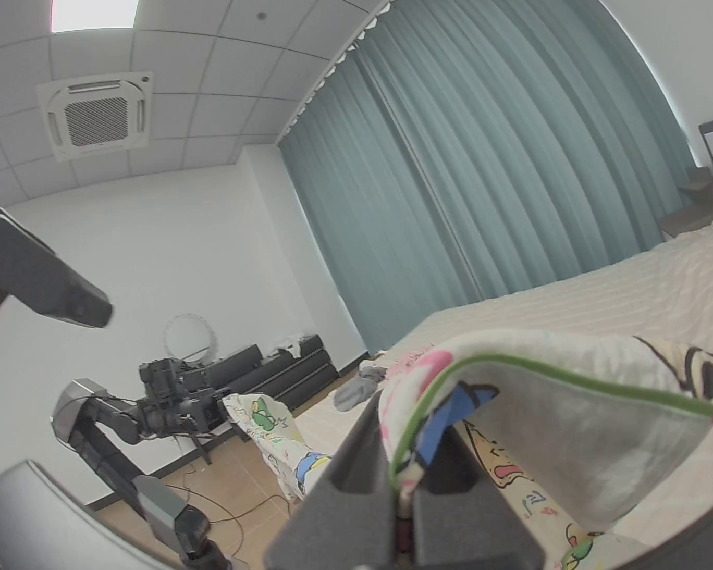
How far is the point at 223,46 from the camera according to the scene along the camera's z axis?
1.500 metres

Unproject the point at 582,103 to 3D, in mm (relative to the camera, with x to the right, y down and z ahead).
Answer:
(1298, -1028, 1002)

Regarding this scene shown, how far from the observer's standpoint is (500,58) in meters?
1.208

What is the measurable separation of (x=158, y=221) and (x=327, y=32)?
2.544 m

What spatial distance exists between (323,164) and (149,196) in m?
2.014

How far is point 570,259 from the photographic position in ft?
4.621

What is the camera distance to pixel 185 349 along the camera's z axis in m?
2.476

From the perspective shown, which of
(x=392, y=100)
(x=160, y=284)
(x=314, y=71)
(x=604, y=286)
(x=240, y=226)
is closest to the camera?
(x=604, y=286)

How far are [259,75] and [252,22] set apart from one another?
0.594m

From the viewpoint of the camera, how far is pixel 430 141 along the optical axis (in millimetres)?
1796

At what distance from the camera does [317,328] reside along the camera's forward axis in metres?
2.964

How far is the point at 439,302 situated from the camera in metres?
2.270

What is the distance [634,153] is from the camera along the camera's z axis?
90.9 centimetres

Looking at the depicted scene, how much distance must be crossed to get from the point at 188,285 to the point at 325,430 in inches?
92.29

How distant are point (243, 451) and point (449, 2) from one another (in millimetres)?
3944

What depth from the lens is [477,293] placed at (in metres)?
1.973

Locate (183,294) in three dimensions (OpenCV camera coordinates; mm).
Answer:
(-1793, 137, 2603)

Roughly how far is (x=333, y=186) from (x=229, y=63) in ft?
5.020

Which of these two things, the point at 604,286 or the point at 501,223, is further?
the point at 501,223

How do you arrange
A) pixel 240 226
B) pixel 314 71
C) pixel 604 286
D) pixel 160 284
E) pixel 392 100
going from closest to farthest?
pixel 604 286 → pixel 392 100 → pixel 314 71 → pixel 160 284 → pixel 240 226

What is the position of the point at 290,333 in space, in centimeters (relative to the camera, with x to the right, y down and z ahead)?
(-77.7, 57.2, 315.7)

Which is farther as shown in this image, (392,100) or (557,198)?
(392,100)
